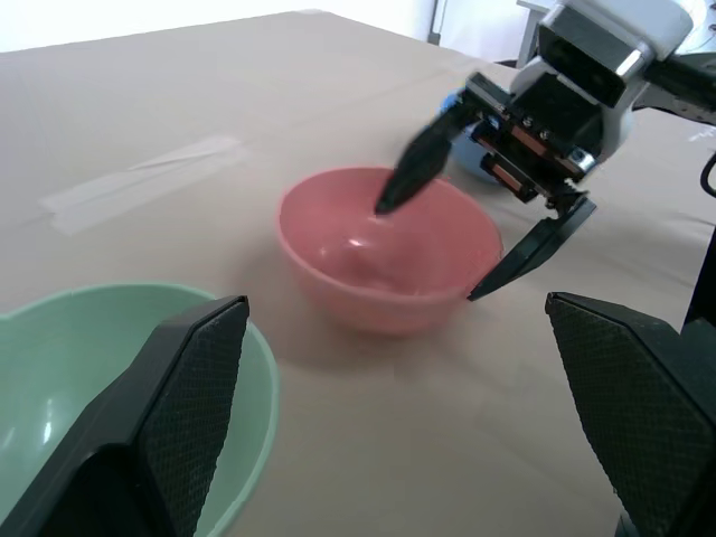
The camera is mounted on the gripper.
From the surface at (189, 363), how far is the surface at (324, 290) in inches?
Answer: around 6.2 inches
How far is the surface at (696, 212) from me, looking through this camera in inches?
Answer: around 16.0 inches
What's nearer the camera in this picture, the surface at (260, 453) or the surface at (426, 270)?
Answer: the surface at (260, 453)
I need to know if the surface at (393, 260) is closer than 8 inches to the camera.
Answer: no
Distance of the surface at (324, 290) from the lens in inches?
Answer: around 9.0 inches
Could you estimate how far the surface at (189, 363) is from the camera in inches?
Answer: around 2.8 inches
How far are the surface at (393, 260) and the surface at (260, 453) from each other in inches?
Answer: around 6.8 inches
What's the range from the camera to the surface at (15, 258) in inches?
Answer: around 11.1 inches
